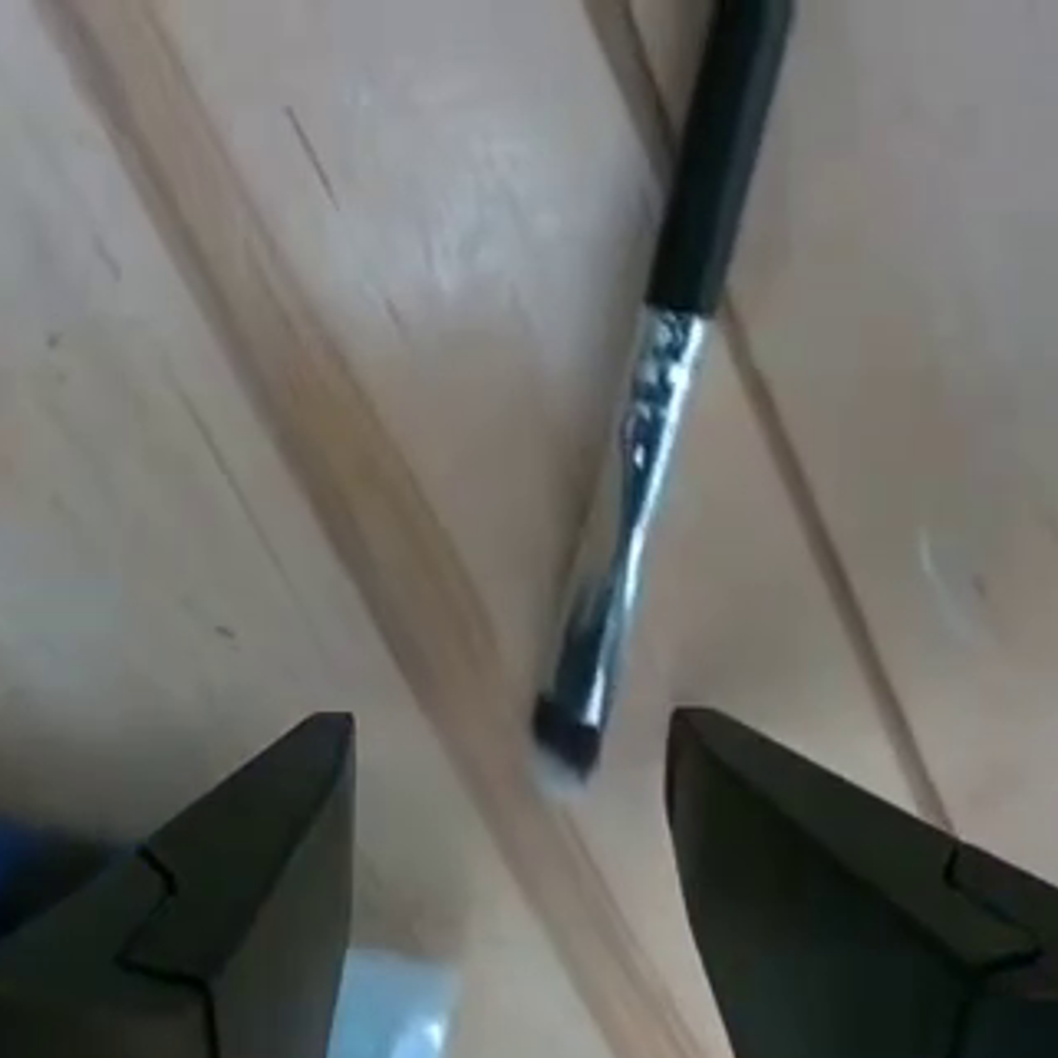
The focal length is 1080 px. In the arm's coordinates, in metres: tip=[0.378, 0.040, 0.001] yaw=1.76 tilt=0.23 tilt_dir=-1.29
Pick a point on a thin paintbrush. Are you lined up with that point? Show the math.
Thin paintbrush: at (617, 542)
Where the gripper would land: (545, 747)
Error right in the picture: about 0.005 m
Error up in the picture: about 0.023 m
Picture right, in the arm's axes = (cos(yaw), sin(yaw)) = (cos(1.76), sin(1.76)) = (-0.188, 0.982)
Picture up, in the arm's axes = (-sin(yaw), cos(yaw)) = (-0.982, -0.188)
Move = error right * picture right + error up * picture up = 0.005 * (-0.188, 0.982) + 0.023 * (-0.982, -0.188) = (-0.024, 0.001) m
Goal = tip + move = (0.378, 0.040) + (-0.024, 0.001) = (0.354, 0.041) m
Distance to move = sqrt((-0.024)^2 + 0.001^2) = 0.024 m
Lined up (within 0.02 m)? 0.024 >= 0.02, so no
